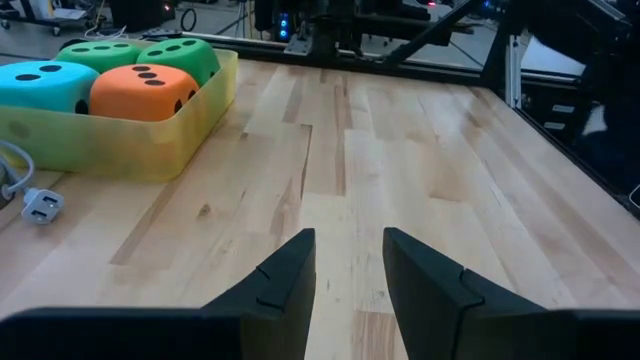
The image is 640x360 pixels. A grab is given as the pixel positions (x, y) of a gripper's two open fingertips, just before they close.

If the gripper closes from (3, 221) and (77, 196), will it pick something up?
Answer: Yes

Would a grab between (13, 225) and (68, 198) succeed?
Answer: Yes

